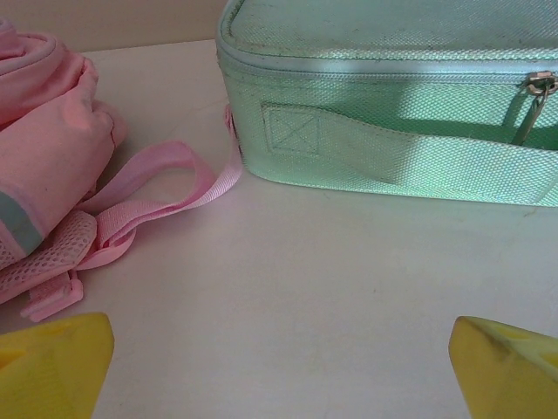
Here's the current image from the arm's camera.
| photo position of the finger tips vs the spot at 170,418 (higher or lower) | higher |
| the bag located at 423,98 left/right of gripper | right |
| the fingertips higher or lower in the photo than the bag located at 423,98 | lower |
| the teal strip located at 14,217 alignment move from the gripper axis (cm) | 11.8 left, 0.2 up |
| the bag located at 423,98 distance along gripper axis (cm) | 9.2 |
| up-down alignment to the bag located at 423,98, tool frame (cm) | 4.8 up |
